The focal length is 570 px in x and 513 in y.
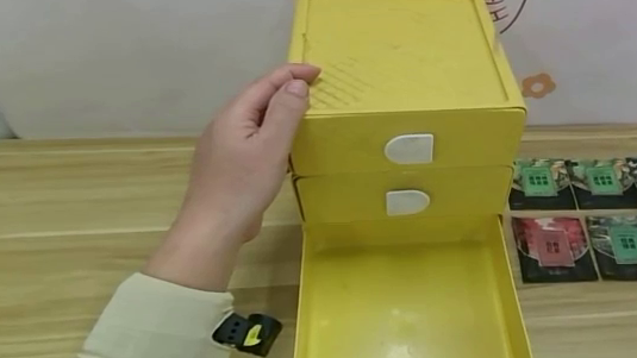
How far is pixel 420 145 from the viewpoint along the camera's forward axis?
1.413ft

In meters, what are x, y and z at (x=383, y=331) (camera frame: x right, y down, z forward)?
(0.058, 0.153, 0.523)

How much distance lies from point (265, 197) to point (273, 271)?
0.210m

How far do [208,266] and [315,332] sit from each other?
0.181m

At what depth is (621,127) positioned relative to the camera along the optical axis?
68.5cm

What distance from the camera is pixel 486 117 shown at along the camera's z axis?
420mm

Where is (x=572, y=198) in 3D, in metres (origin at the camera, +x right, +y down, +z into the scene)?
(0.291, 0.027, 0.618)

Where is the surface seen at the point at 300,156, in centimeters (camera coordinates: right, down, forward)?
(-1.3, -2.0, 46.3)

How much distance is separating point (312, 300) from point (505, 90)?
281 millimetres

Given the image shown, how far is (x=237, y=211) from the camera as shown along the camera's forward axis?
0.393m

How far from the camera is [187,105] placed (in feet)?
2.328

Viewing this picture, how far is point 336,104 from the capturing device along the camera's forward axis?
0.435 m

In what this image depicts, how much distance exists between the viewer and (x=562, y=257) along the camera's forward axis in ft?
1.832

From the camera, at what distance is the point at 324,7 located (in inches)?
21.40

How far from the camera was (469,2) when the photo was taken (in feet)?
1.748
